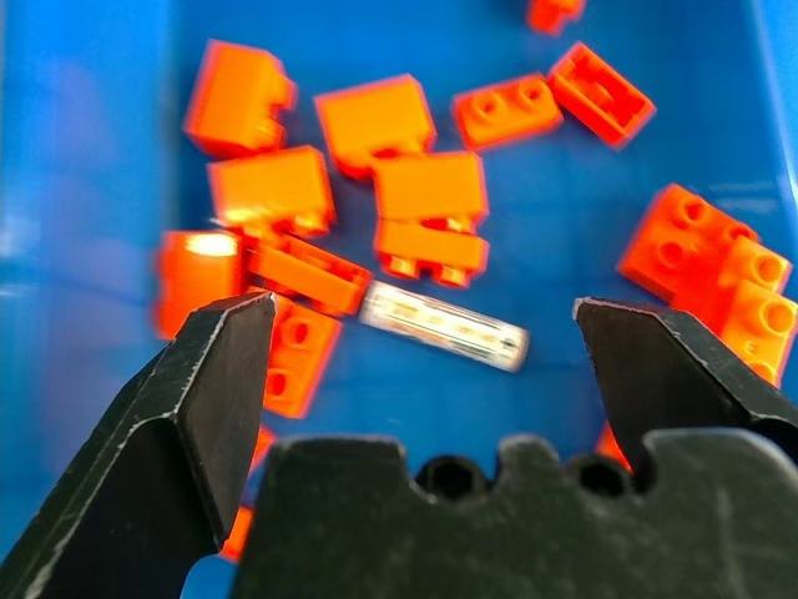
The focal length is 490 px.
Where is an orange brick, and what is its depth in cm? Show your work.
Location: (378, 119)
Opposite edges: (327, 141), (428, 111)
Size in pixels = sqrt((428 - 327)^2 + (141 - 111)^2) = 105 px
Physical size ≈ 3.1 cm
Distance = focal length * physical size / size in pixels = 490 * 3.1 / 105 = 14.5 cm
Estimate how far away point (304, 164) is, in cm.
14.1
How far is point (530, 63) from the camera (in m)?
0.17
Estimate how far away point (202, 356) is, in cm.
6.8
